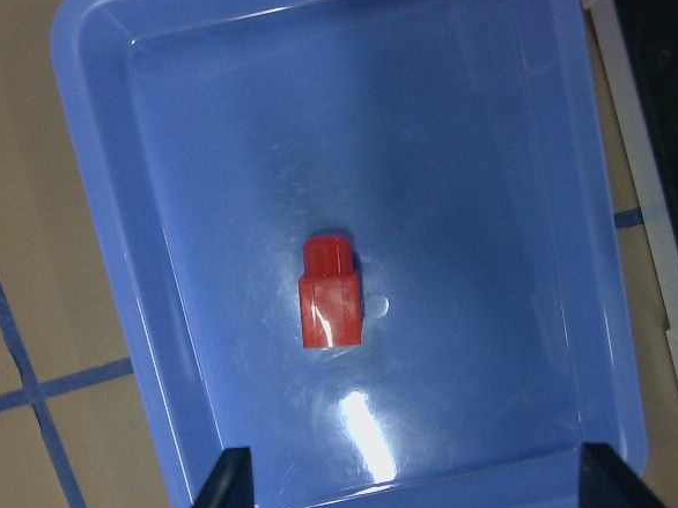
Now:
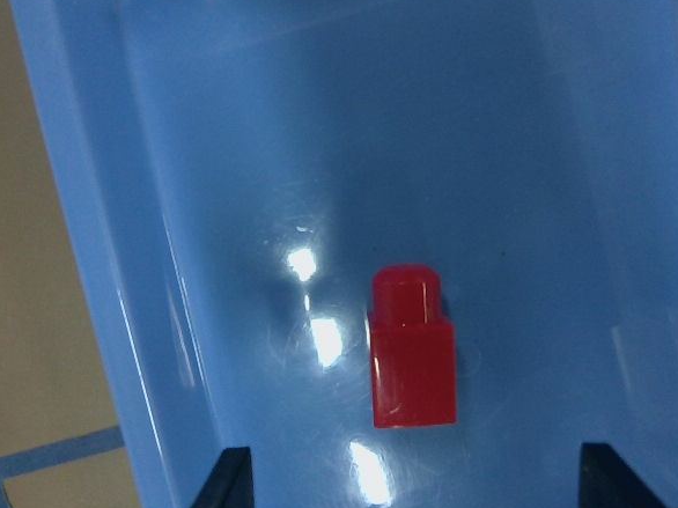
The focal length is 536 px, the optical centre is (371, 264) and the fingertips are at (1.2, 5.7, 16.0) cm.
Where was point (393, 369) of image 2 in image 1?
[313, 306]
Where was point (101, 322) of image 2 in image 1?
[118, 295]
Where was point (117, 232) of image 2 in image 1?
[127, 222]
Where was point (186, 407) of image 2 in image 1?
[180, 358]
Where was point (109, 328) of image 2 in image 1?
[125, 302]
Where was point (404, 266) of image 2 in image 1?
[325, 235]
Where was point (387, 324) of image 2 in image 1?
[310, 275]
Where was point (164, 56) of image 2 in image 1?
[159, 86]
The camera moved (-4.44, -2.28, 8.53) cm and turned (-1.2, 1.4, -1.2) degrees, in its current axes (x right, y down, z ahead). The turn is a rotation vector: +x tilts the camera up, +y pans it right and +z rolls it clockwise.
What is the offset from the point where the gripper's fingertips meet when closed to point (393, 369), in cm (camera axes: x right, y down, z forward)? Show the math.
Same point in image 1: (313, 306)
Lens distortion: small
With the camera's turn undone = (313, 306) rotated by (1.2, -1.4, 1.2) degrees = (299, 293)
Parallax in x = 299 - 393 = -94 px
Pixels from centre = 299 - 371 = -72 px
Depth = (focal length * move right - pixels from centre * move ahead) / parallax = (536 * (-4.44) - (-72) * 8.53) / (-94) = (-2379.84 - (-614.16)) / (-94) = -1765.68 / (-94) = 18.8 cm
Right of the camera = (x - centre x) * depth / focal length = (393 - 371) * 18.8 / 536 = 0.8 cm
Down from the camera = (y - centre y) * depth / focal length = (369 - 264) * 18.8 / 536 = 3.7 cm
From the fingertips = (right, down, depth) - fingertips = (0.8, 3.7, 18.8) - (1.2, 5.7, 16.0) = (-0.4, -2.0, 2.8) cm
Between the fingers? no
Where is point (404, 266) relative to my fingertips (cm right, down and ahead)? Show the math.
Same point in image 1: (325, 235)
Lens distortion: small
With the camera's turn undone = (325, 235) rotated by (1.2, -1.4, 1.2) degrees = (312, 223)
Parallax in x = 312 - 404 = -92 px
Pixels from centre = 312 - 371 = -59 px
Depth = (focal length * move right - pixels from centre * move ahead) / parallax = (536 * (-4.44) - (-59) * 8.53) / (-92) = (-2379.84 - (-503.27)) / (-92) = -1876.57 / (-92) = 20.4 cm
Right of the camera = (x - centre x) * depth / focal length = (404 - 371) * 20.4 / 536 = 1.3 cm
Down from the camera = (y - centre y) * depth / focal length = (266 - 264) * 20.4 / 536 = 0.1 cm
From the fingertips = (right, down, depth) - fingertips = (1.3, 0.1, 20.4) - (1.2, 5.7, 16.0) = (0.1, -5.6, 4.4) cm
Between the fingers? no
